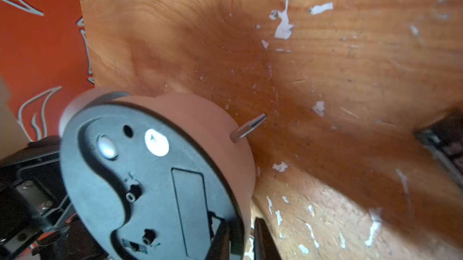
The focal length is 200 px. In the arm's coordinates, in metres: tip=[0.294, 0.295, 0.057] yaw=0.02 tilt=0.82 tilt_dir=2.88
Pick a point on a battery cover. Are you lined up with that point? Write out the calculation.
Battery cover: at (189, 212)
Spot straight below the gripper: (244, 230)
Gap right in the image ≈ -0.024 m
Gap up in the image ≈ 0.003 m
Image right, in the arm's axes = (cos(yaw), sin(yaw)) = (cos(0.02), sin(0.02)) = (1.000, 0.020)
Image up, in the arm's axes = (-sin(yaw), cos(yaw)) = (-0.020, 1.000)
Move = gap right × image right + gap up × image up = -0.024 × (1.000, 0.020) + 0.003 × (-0.020, 1.000) = (-0.024, 0.003) m
Goal = tip + move = (0.294, 0.295) + (-0.024, 0.003) = (0.270, 0.298) m
Distance to move = √((-0.024)² + 0.003²) = 0.024 m
Lined up (within 0.02 m)? 0.024 ≥ 0.02, so no
